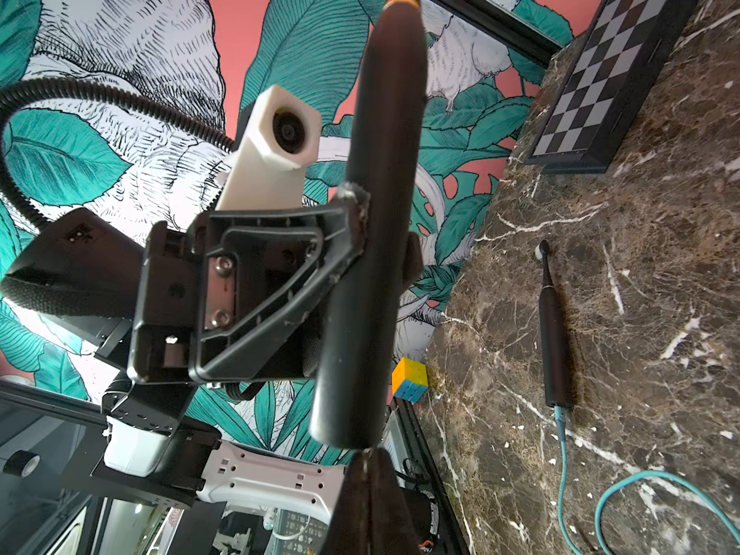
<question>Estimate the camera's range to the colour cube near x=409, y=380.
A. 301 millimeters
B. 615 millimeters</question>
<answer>B</answer>
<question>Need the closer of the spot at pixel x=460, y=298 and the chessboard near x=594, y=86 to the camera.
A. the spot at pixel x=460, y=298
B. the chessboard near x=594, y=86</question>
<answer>B</answer>
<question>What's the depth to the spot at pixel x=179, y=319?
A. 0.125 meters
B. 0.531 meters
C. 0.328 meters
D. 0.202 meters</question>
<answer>A</answer>
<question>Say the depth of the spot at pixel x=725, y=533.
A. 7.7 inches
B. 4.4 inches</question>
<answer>A</answer>
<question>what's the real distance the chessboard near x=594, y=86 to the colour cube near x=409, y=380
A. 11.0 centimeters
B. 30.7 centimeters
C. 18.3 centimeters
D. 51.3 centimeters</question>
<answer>D</answer>
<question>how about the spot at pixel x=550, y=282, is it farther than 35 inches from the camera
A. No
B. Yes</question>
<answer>A</answer>
